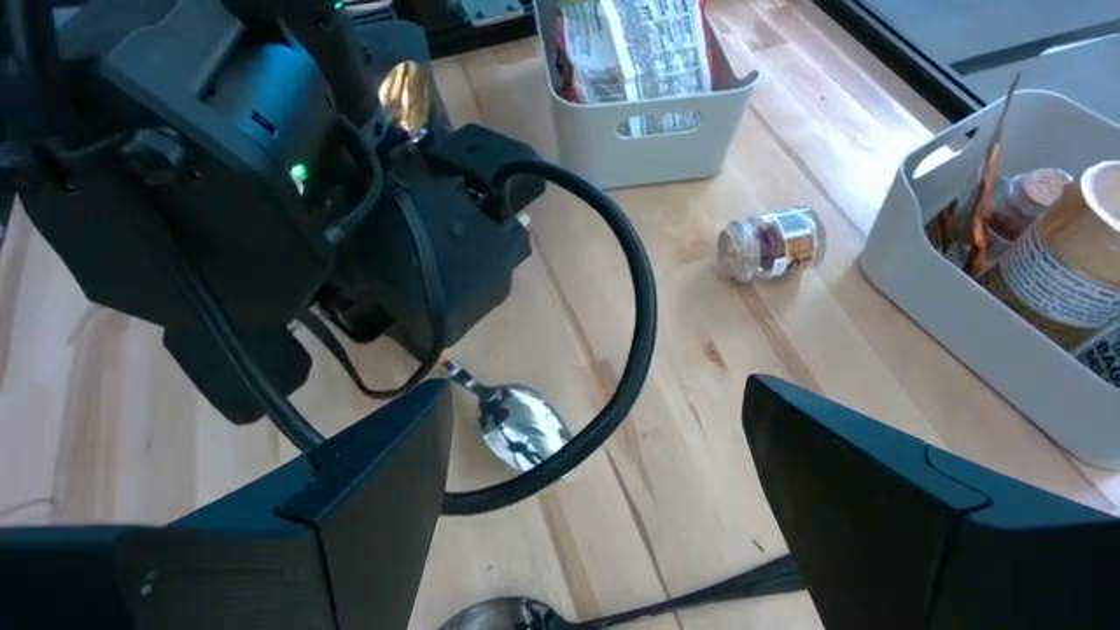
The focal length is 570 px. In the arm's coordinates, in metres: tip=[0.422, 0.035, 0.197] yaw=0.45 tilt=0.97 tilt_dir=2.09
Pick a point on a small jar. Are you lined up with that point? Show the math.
Small jar: at (772, 244)
Spot straight below the gripper: (621, 590)
Offset right in the image ~ 0.103 m
Offset up in the image ~ 0.186 m
Image right, in the arm's axes = (cos(yaw), sin(yaw)) = (cos(0.45), sin(0.45)) = (0.900, 0.435)
Image up, in the arm's axes = (-sin(yaw), cos(yaw)) = (-0.435, 0.900)
Move = offset right * image right + offset up * image up = 0.103 * (0.900, 0.435) + 0.186 * (-0.435, 0.900) = (0.012, 0.212) m
Target = tip + move = (0.422, 0.035) + (0.012, 0.212) = (0.434, 0.247) m
Distance to move = sqrt(0.012**2 + 0.212**2) = 0.212 m
Lined up (within 0.02 m)? 0.212 >= 0.02, so no
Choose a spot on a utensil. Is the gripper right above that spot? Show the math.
Utensil: at (527, 431)
Spot straight below the gripper: (621, 590)
Offset right in the image ~ -0.046 m
Offset up in the image ~ 0.075 m
Image right, in the arm's axes = (cos(yaw), sin(yaw)) = (cos(0.45), sin(0.45)) = (0.900, 0.435)
Image up, in the arm's axes = (-sin(yaw), cos(yaw)) = (-0.435, 0.900)
Move = offset right * image right + offset up * image up = -0.046 * (0.900, 0.435) + 0.075 * (-0.435, 0.900) = (-0.074, 0.047) m
Target = tip + move = (0.422, 0.035) + (-0.074, 0.047) = (0.348, 0.082) m
Distance to move = sqrt((-0.074)**2 + 0.047**2) = 0.088 m
Lined up (within 0.02 m)? 0.088 >= 0.02, so no
